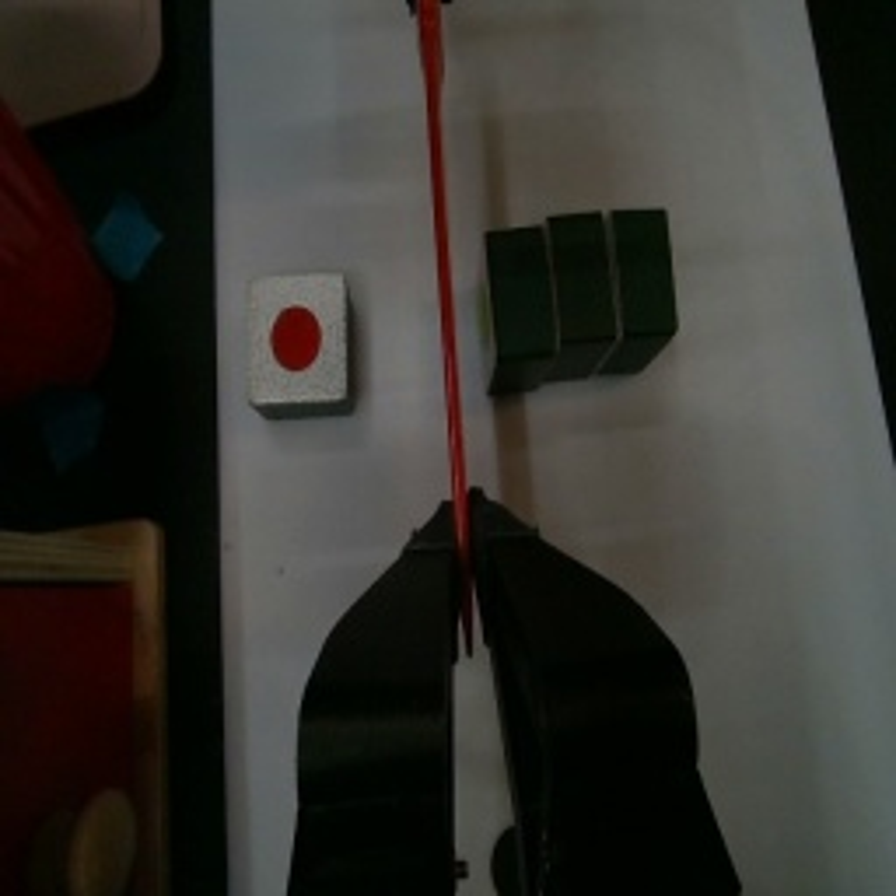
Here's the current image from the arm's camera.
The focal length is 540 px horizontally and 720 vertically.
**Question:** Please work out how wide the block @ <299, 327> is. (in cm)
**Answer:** The physical width of the block @ <299, 327> comes out to 3.7 cm.

